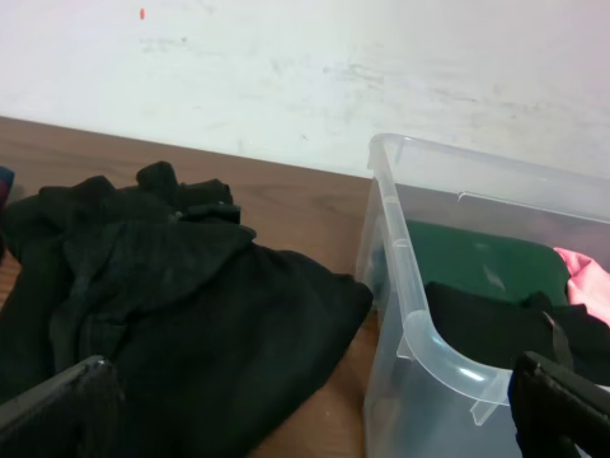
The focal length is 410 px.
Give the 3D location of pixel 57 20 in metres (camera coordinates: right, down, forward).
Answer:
(-0.313, -0.263, 0.517)

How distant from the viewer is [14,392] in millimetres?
214

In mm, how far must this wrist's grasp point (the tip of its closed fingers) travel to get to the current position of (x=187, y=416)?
154

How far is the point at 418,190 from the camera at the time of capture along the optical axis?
0.39m

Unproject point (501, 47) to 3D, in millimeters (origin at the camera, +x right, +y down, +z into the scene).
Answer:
(254, -235, 531)

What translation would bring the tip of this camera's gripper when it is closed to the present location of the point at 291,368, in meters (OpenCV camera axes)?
(-0.007, 0.053, 0.161)

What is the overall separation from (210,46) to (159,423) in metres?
0.47

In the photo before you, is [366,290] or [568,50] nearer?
[366,290]

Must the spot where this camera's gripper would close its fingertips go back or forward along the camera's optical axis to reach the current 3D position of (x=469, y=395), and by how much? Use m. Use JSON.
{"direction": "forward", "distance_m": 0.055}

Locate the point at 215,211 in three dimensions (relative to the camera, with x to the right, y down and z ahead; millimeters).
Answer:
(-74, -14, 340)

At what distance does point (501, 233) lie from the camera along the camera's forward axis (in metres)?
0.41

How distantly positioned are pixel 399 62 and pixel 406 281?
0.43 m

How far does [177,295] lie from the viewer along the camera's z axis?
26.1cm

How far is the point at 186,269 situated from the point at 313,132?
1.206 feet

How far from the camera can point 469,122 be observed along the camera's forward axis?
0.58m

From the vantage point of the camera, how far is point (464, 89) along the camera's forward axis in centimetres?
55.8

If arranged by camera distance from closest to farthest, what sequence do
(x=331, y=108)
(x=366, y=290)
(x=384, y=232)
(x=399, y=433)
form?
(x=399, y=433) < (x=384, y=232) < (x=366, y=290) < (x=331, y=108)

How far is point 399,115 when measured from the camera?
0.58 meters

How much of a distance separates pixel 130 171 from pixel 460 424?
0.47m

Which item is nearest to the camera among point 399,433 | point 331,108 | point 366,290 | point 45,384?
point 45,384

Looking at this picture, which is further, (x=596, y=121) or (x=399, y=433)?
(x=596, y=121)

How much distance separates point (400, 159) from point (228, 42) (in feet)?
0.98

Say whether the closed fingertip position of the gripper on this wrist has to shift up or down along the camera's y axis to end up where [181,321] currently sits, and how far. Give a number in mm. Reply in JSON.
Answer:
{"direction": "down", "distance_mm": 23}

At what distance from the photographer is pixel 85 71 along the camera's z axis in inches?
21.60

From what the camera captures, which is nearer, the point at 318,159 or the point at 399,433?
the point at 399,433

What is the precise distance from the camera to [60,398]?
77 millimetres

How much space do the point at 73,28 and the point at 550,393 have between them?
630 millimetres
